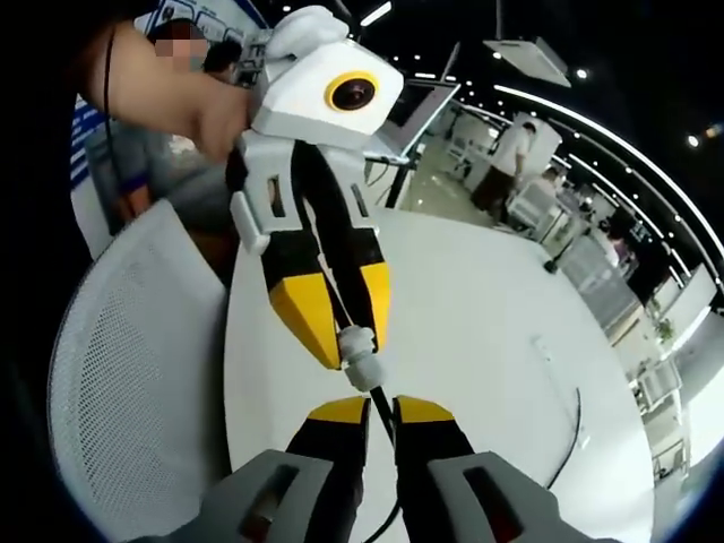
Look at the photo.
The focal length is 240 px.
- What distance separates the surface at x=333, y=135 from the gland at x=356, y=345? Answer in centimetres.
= 12.0
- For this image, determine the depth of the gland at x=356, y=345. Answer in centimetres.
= 11.3
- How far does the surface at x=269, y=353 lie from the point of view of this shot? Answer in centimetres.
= 26.9
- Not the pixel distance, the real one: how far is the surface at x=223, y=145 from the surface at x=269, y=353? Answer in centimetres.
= 23.9
